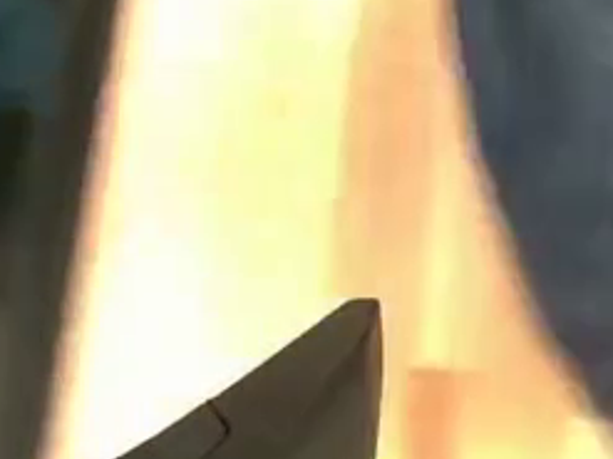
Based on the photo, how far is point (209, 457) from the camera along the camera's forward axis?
0.222ft

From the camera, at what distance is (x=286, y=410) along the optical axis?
0.248 ft

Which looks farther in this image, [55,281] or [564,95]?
[55,281]

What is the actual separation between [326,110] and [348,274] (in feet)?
0.159

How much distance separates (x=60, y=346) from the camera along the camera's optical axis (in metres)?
0.250

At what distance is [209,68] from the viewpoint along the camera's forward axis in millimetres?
250

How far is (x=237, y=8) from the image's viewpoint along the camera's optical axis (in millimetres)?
250

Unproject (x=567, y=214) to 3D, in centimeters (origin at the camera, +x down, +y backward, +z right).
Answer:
(-0.4, -18.8, 6.3)

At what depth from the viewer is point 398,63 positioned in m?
0.236

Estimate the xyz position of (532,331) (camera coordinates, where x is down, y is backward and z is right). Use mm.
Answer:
(28, -216, 62)

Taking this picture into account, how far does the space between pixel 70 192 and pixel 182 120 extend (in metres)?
0.039

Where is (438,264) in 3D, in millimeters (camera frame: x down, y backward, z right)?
(10, -226, 37)

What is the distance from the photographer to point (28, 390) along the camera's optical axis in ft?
0.818

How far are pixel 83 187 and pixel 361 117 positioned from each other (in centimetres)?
8.4

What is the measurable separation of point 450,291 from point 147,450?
162mm

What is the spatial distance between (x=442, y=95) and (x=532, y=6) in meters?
0.050

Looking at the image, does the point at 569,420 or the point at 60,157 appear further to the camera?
the point at 60,157

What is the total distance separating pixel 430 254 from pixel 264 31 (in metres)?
0.084

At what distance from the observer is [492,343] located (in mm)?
219

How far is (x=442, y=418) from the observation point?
220 millimetres
